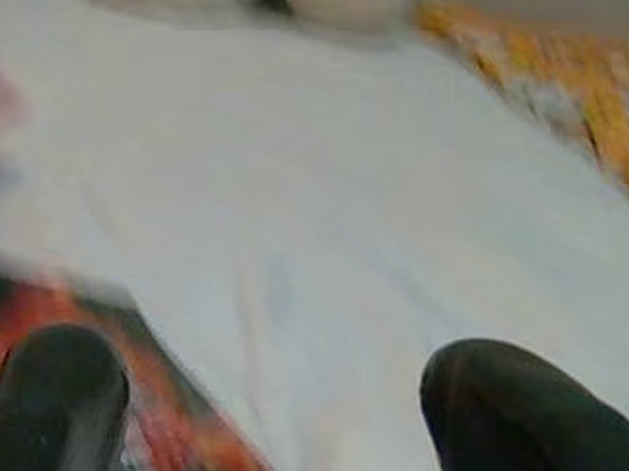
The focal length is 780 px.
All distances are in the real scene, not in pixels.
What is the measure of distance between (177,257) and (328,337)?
4.39 inches

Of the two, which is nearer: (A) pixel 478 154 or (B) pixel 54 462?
(B) pixel 54 462

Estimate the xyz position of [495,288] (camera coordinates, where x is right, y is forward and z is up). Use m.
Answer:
(0.122, 0.552, -0.037)

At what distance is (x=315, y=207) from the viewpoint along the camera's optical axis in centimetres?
60.6

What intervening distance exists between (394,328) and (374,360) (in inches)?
1.71

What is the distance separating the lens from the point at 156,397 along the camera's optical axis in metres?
0.333

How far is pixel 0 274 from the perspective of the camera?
0.323 meters

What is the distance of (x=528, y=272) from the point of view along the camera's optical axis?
58.7 cm

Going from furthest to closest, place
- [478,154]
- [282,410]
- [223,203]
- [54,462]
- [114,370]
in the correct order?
[478,154] → [223,203] → [282,410] → [114,370] → [54,462]

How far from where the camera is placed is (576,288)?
0.580 meters

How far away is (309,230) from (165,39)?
466 millimetres

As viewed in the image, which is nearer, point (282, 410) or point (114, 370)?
point (114, 370)

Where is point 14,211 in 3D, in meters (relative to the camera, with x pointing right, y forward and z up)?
(-0.192, 0.489, 0.016)

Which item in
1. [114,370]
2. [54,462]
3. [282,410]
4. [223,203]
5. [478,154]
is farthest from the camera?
[478,154]

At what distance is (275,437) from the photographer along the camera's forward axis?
353 millimetres

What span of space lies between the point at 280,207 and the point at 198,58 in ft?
1.205

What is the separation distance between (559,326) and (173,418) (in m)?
0.293

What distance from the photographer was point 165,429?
0.316 metres

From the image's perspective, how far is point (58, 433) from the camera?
70 millimetres

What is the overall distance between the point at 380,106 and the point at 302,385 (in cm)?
55.0

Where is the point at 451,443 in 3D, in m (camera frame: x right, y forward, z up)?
(0.018, 0.101, -0.027)

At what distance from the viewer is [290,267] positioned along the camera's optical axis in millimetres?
508
